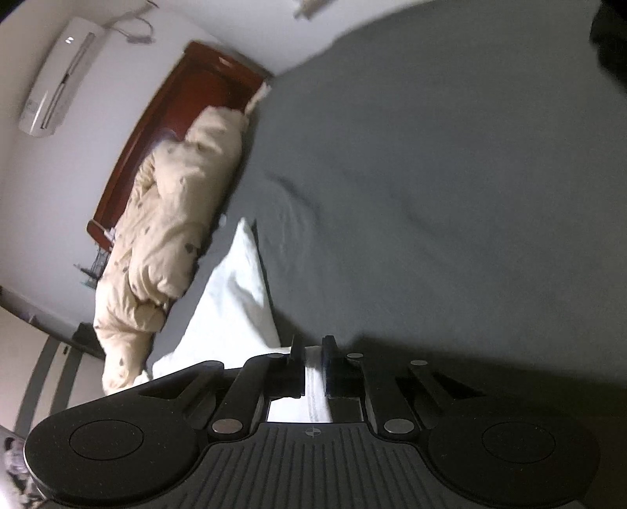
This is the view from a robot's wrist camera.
(1) farther from camera: pixel (217, 262) or pixel (197, 272)?
Solution: pixel (197, 272)
(2) Is pixel (490, 262) more in the foreground than pixel (231, 415)? (yes/no)
Solution: no
(3) In this picture, how far from the camera is pixel (86, 138)?
Solution: 135.9 centimetres
(4) Pixel (420, 104) to pixel (460, 301), how far?
Solution: 18.7 centimetres
